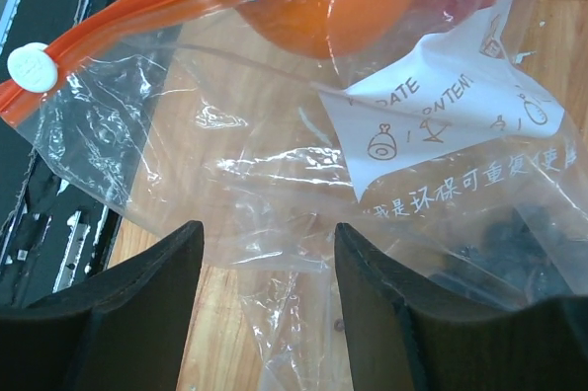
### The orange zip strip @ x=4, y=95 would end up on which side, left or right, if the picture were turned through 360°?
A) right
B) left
B

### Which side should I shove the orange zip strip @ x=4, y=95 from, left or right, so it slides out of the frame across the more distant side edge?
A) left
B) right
A

